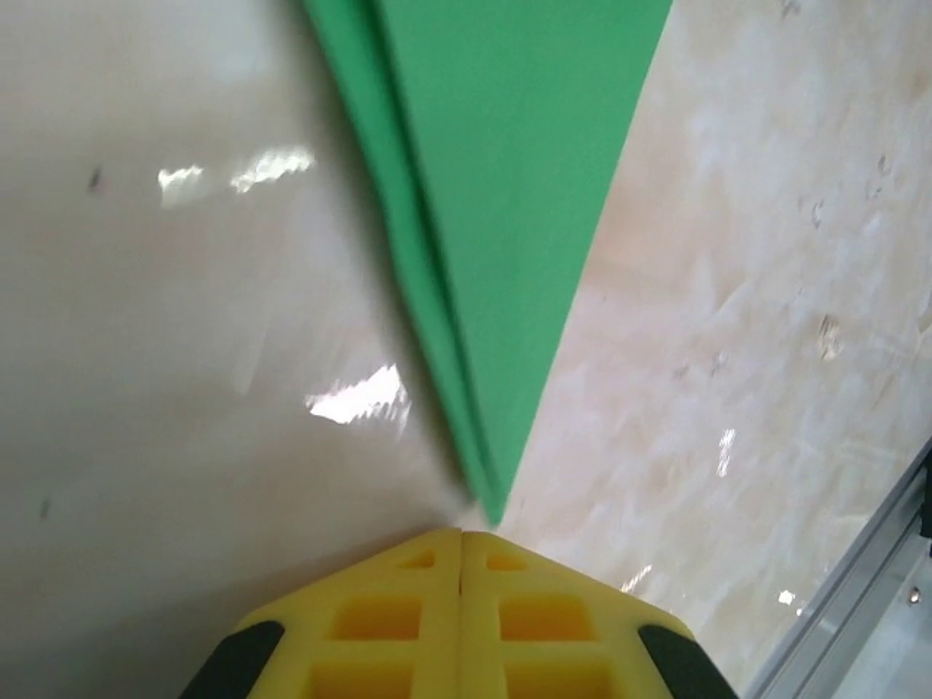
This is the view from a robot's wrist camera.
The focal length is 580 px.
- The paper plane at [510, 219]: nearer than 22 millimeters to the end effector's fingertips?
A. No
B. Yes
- A
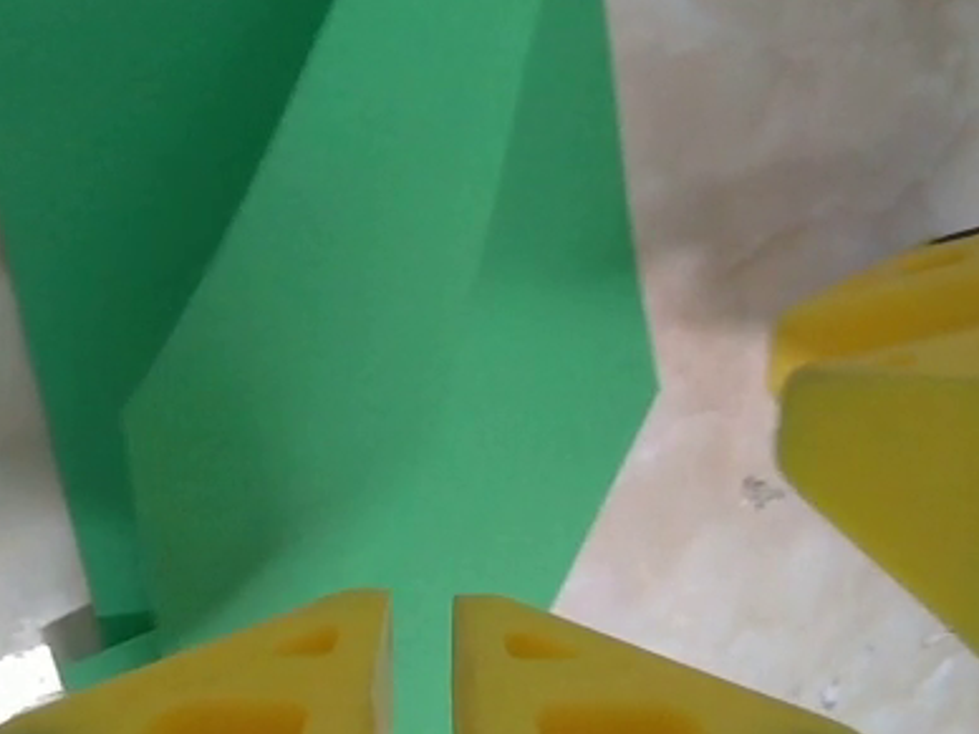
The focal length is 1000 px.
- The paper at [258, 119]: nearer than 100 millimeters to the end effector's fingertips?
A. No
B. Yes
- B
